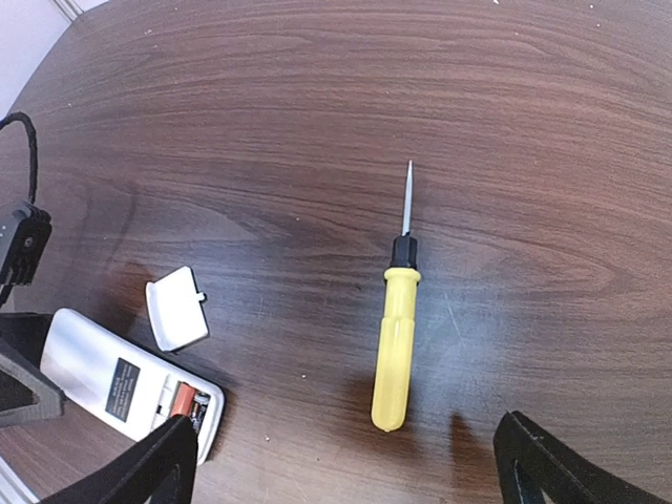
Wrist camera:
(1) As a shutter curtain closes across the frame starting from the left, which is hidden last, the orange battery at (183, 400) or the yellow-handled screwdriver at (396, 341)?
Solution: The yellow-handled screwdriver.
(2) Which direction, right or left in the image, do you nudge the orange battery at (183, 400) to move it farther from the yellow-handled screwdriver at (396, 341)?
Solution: Left.
